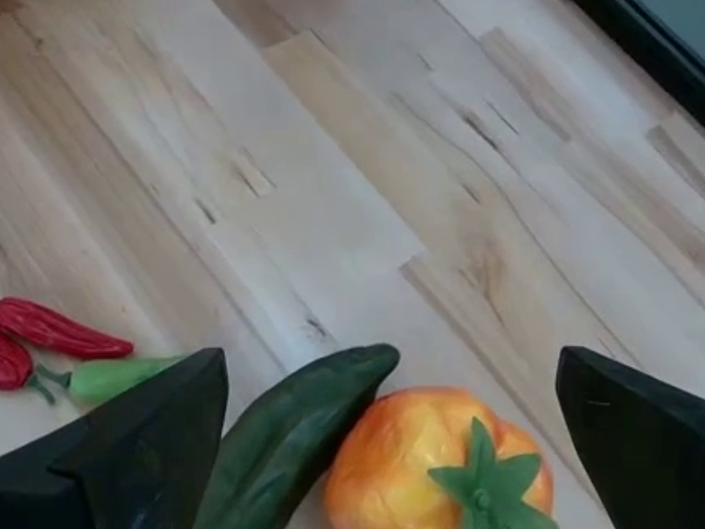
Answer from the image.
**If the dark green cucumber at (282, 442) is going to bump into the orange pepper at (393, 513) by moving sideways, it has to move which way in the picture, left or right?**
right

**After turning the image a quarter turn counterclockwise, would the orange pepper at (393, 513) sit above or below the dark green cucumber?**
above

